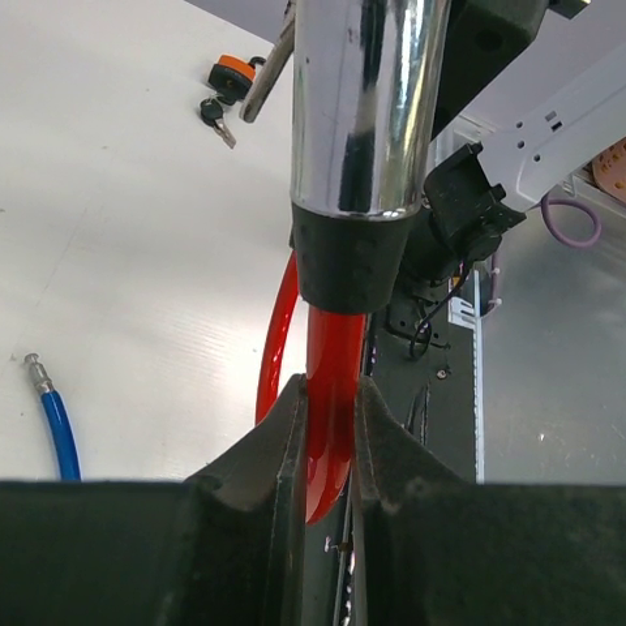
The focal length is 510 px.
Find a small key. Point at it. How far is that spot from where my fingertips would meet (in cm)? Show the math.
Where the fingertips would meet: pixel (329, 383), depth ≈ 14.9 cm
Small key: pixel (210, 107), depth ≈ 52.9 cm
Ahead = object depth − fingertip depth = 52.9 − 14.9 = 38.0 cm
Right of the fingertips ≈ -13.4 cm
Down from the fingertips ≈ -24.1 cm
Distance = √(ahead² + right² + down²) = √(38.0² + (-13.4)² + (-24.1)²) = 47.0 cm
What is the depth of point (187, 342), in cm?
42.3
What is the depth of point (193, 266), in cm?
45.5
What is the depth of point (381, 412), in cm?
11.0
